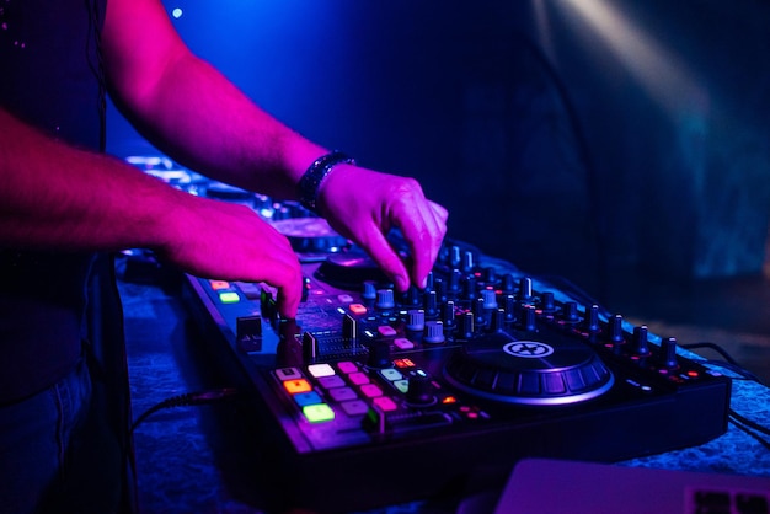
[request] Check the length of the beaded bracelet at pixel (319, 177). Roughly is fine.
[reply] roughly 67 millimetres
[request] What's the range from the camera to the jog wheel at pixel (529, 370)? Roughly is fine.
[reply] roughly 811 millimetres
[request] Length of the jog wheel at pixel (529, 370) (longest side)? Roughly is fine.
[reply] roughly 127 millimetres
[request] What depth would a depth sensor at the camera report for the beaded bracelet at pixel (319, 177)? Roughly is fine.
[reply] roughly 1111 millimetres
